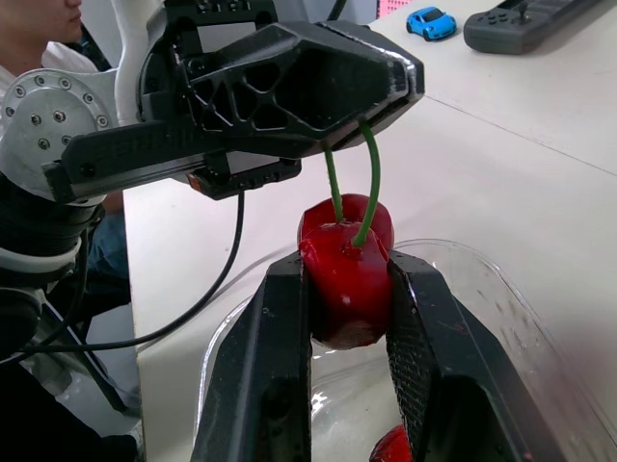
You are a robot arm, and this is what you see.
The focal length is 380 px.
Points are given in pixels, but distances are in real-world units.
<question>Please compute the straight-line distance between the spot at pixel 186,66 and the spot at pixel 573,173. Roughly is fine.</question>
<answer>Around 30 centimeters, point to point.</answer>
<question>Estimate the distance from the camera to the spot at pixel 155,360. Roughly is fine.</question>
<answer>It's roughly 30 centimeters from the lens.</answer>
<question>Which would the camera see as farther away: the spot at pixel 142,59 or the spot at pixel 186,66?</question>
<answer>The spot at pixel 142,59 is more distant.</answer>
<question>camera to the spot at pixel 347,276 longer than camera to the spot at pixel 502,24? (yes/no)</question>
<answer>no</answer>
<question>What depth would a depth sensor at the camera report for the spot at pixel 265,320? Roughly is fine.</question>
<answer>6 centimeters.</answer>
<question>More than 40 centimeters between the camera and the spot at pixel 573,173? (yes/no)</question>
<answer>no</answer>
